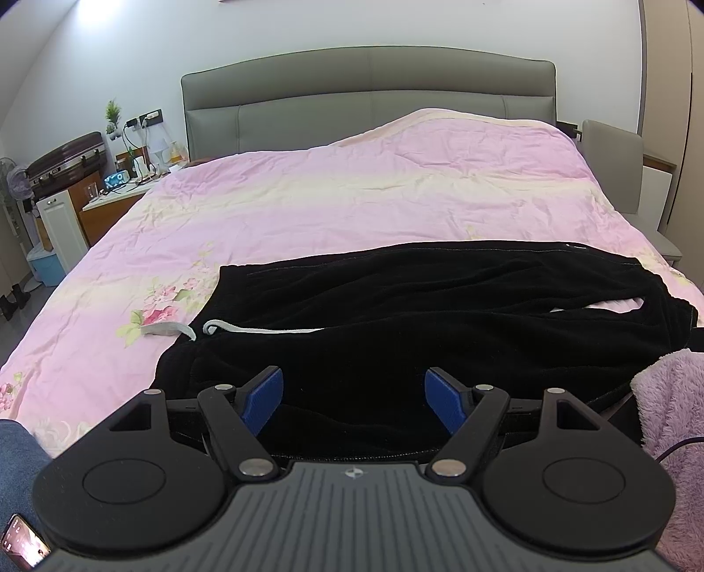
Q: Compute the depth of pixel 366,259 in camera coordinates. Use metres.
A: 0.605 meters.
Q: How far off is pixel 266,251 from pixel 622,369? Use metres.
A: 0.693 meters.
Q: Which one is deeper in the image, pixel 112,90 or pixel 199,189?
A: Pixel 112,90.
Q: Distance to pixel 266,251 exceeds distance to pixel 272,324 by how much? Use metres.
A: 0.180 meters.
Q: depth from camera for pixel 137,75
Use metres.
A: 1.298 meters.
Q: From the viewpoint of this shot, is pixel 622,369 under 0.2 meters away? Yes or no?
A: No.
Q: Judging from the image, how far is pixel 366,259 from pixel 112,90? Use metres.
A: 2.080 meters.
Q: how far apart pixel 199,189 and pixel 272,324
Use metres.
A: 0.756 meters.
